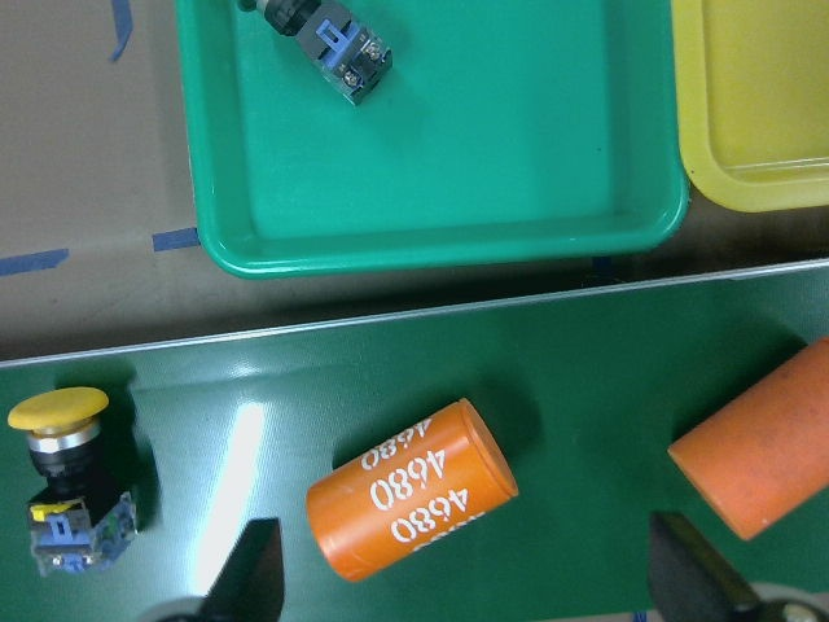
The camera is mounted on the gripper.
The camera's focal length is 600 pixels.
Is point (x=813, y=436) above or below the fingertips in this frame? Above
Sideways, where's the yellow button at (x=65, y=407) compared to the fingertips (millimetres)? Left 168 millimetres
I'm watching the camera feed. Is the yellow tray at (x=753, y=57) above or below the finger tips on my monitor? Above
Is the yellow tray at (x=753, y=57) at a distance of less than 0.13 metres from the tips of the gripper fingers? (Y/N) N
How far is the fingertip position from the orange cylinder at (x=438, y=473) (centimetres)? Around 8.3 centimetres
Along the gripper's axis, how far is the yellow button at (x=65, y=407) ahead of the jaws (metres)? Around 0.107 metres
